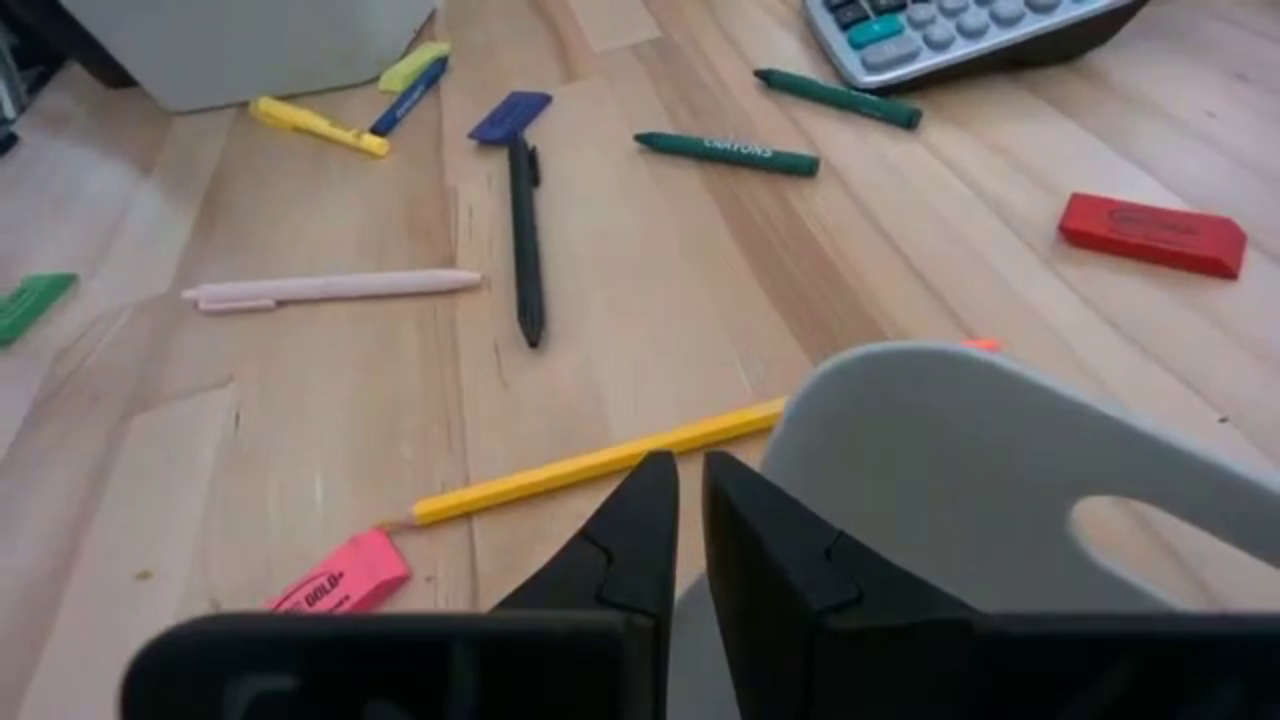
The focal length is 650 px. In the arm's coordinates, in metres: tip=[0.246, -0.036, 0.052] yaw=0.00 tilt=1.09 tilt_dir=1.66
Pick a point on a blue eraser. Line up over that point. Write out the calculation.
Blue eraser: at (517, 111)
Going straight down, the gripper lands at: (731, 623)
Offset right in the picture ≈ -0.086 m
Offset up in the picture ≈ 0.267 m
Picture right, in the arm's axes = (cos(yaw), sin(yaw)) = (cos(0.00), sin(0.00)) = (1.000, 0.000)
Picture up, in the arm's axes = (-sin(yaw), cos(yaw)) = (0.000, 1.000)
Move = offset right · picture right + offset up · picture up = -0.086 · (1.000, 0.000) + 0.267 · (0.000, 1.000) = (-0.086, 0.267) m
Goal = tip + move = (0.246, -0.036) + (-0.086, 0.267) = (0.160, 0.231) m
Length of the move = √((-0.086)² + 0.267²) = 0.281 m
Lined up before the move (within 0.02 m)? 0.281 ≥ 0.02, so no
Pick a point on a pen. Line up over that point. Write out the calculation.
Pen: at (523, 153)
Going straight down, the gripper lands at: (731, 623)
Offset right in the picture ≈ -0.078 m
Offset up in the picture ≈ 0.225 m
Picture right, in the arm's axes = (cos(yaw), sin(yaw)) = (cos(0.00), sin(0.00)) = (1.000, 0.000)
Picture up, in the arm's axes = (-sin(yaw), cos(yaw)) = (0.000, 1.000)
Move = offset right · picture right + offset up · picture up = -0.078 · (1.000, 0.000) + 0.225 · (0.000, 1.000) = (-0.078, 0.225) m
Goal = tip + move = (0.246, -0.036) + (-0.078, 0.225) = (0.168, 0.189) m
Length of the move = √((-0.078)² + 0.225²) = 0.238 m
Lined up before the move (within 0.02 m)? 0.238 ≥ 0.02, so no
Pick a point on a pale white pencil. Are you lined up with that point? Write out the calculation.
Pale white pencil: at (229, 297)
Going straight down, the gripper lands at: (731, 623)
Offset right in the picture ≈ -0.206 m
Offset up in the picture ≈ 0.153 m
Picture right, in the arm's axes = (cos(yaw), sin(yaw)) = (cos(0.00), sin(0.00)) = (1.000, 0.000)
Picture up, in the arm's axes = (-sin(yaw), cos(yaw)) = (0.000, 1.000)
Move = offset right · picture right + offset up · picture up = -0.206 · (1.000, 0.000) + 0.153 · (0.000, 1.000) = (-0.206, 0.153) m
Goal = tip + move = (0.246, -0.036) + (-0.206, 0.153) = (0.040, 0.117) m
Length of the move = √((-0.206)² + 0.153²) = 0.257 m
Lined up (within 0.02 m)? 0.257 ≥ 0.02, so no
